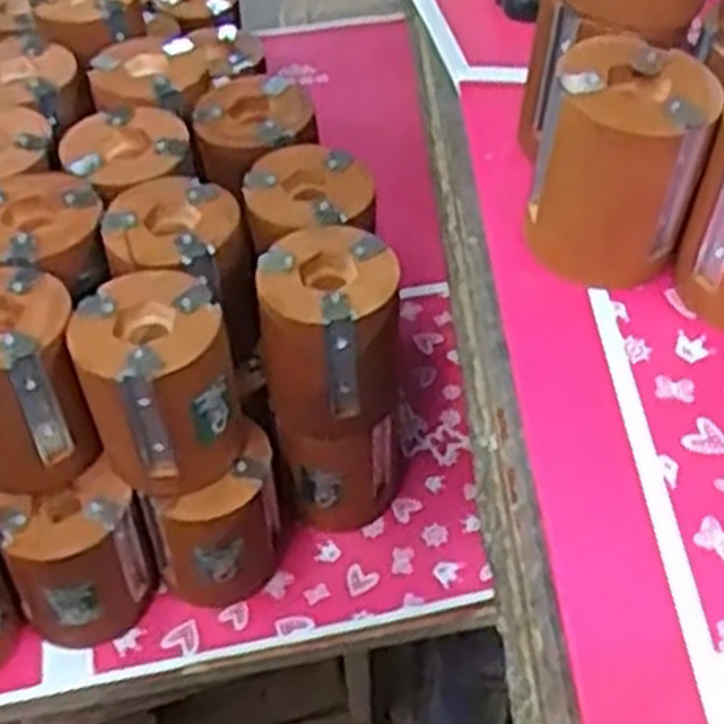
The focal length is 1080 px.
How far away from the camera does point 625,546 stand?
440 mm

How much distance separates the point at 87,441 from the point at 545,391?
0.274 meters

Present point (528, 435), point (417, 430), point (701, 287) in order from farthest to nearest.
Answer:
point (417, 430) > point (701, 287) > point (528, 435)

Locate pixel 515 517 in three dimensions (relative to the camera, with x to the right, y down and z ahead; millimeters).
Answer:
(65, 65, 459)

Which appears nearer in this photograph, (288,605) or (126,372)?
(126,372)

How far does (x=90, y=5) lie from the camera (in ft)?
2.733

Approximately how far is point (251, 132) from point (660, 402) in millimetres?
342

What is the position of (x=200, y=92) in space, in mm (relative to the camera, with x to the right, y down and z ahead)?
(-110, -184, 736)

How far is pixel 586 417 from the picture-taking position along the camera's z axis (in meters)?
0.484

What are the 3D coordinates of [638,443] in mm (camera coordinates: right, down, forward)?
(122, 36, 474)

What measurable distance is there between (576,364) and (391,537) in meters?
0.263

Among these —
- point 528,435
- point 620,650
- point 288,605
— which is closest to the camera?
point 620,650

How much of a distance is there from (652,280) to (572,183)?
7.3cm

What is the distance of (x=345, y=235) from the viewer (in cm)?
63.3

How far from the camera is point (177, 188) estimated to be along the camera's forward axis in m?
0.666

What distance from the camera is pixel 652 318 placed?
0.532 metres

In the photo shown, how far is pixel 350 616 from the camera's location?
0.693 m

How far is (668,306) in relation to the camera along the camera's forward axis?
0.537 m

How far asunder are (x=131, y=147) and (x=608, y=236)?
32.6cm

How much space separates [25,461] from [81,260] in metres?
0.117

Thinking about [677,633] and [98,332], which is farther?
[98,332]

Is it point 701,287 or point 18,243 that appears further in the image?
point 18,243

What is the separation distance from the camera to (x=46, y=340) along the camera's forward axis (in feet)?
1.873
